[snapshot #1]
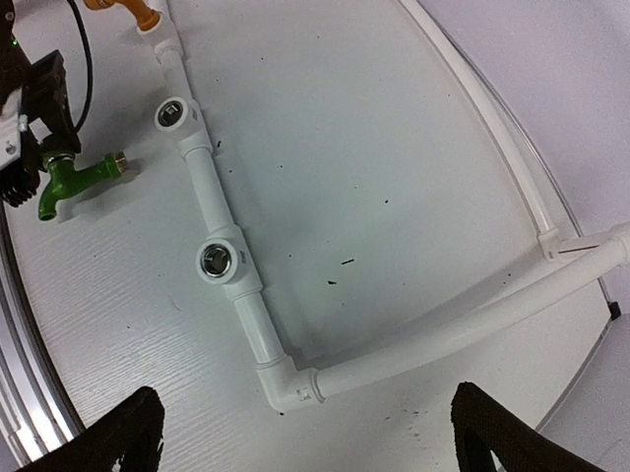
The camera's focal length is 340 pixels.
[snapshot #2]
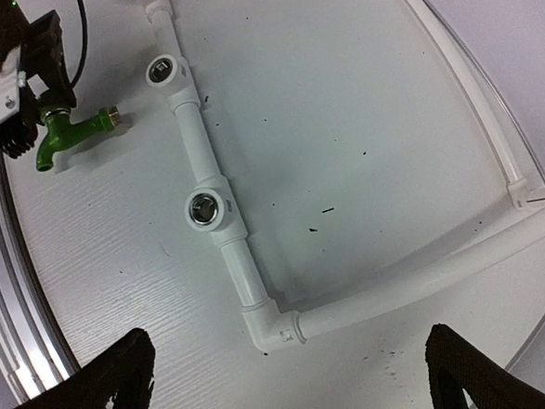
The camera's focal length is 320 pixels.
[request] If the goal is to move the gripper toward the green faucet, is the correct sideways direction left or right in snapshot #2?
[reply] Left
